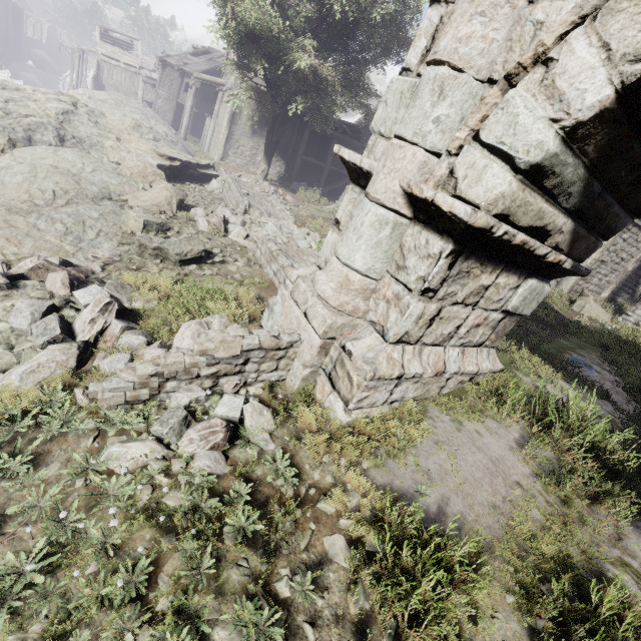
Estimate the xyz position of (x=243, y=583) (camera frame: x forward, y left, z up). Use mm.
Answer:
(2326, 556, -1908)

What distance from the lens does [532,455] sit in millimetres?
3771

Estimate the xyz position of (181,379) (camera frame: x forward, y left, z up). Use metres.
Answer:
(3.48, 1.50, -0.64)

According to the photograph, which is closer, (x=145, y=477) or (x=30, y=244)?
(x=145, y=477)

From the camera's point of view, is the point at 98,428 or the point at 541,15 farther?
the point at 98,428

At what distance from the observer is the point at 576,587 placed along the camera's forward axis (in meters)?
2.73

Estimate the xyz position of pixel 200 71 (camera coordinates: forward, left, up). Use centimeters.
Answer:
(3072, 1147, 2386)

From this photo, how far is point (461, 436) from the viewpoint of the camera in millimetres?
3885

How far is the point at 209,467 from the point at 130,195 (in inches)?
339

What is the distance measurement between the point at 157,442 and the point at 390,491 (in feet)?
7.30

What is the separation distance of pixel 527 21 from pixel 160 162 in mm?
12316

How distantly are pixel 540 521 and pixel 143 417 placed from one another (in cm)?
414

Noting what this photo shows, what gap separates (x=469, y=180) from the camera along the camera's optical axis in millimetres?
2859

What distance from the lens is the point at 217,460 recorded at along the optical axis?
3.03 metres

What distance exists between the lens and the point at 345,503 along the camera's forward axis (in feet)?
9.74

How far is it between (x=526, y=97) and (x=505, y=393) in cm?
377

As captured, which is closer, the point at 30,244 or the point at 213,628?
the point at 213,628

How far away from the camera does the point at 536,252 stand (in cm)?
337

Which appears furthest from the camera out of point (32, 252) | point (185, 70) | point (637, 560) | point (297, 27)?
point (185, 70)

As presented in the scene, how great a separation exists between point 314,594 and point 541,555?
6.89ft

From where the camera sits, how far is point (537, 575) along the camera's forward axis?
2684 millimetres

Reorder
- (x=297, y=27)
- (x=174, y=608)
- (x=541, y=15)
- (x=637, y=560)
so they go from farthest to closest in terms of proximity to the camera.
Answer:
(x=297, y=27), (x=637, y=560), (x=541, y=15), (x=174, y=608)

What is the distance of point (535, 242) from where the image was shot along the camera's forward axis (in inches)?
127
